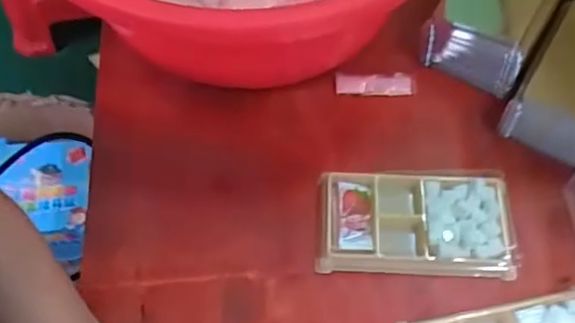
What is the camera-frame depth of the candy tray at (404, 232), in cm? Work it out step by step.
Edges: (320, 222), (512, 230)
Physical size parallel to the image plane ≈ 13.7 cm
Size in pixels = sqrt((512 - 320)^2 + (230 - 222)^2) = 192 px
Focal length ≈ 560 px
Depth = focal length * physical size / size in pixels = 560 * 13.7 / 192 = 40.0 cm
